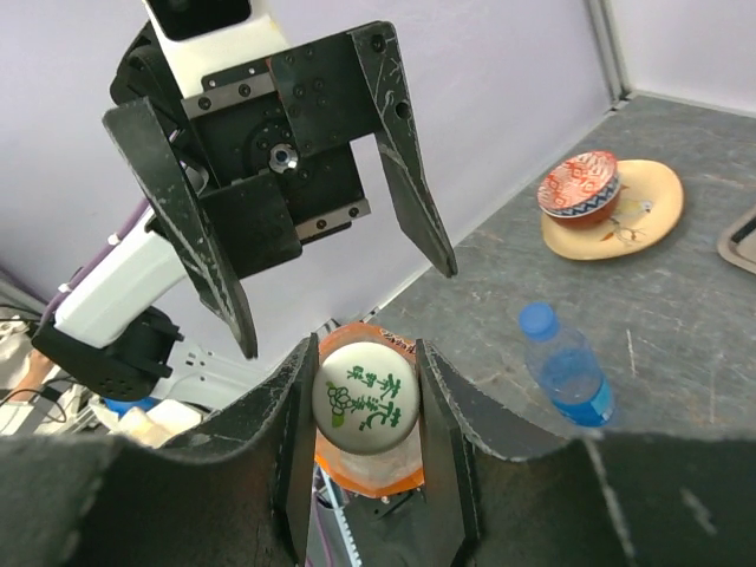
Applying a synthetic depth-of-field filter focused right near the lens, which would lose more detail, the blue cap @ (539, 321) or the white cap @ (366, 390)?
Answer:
The blue cap
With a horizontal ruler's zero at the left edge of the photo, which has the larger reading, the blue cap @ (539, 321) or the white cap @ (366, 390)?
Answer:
The blue cap
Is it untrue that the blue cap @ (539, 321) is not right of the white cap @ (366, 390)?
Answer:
Yes
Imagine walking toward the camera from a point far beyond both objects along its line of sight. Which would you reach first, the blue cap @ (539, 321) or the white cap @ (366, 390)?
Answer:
The blue cap
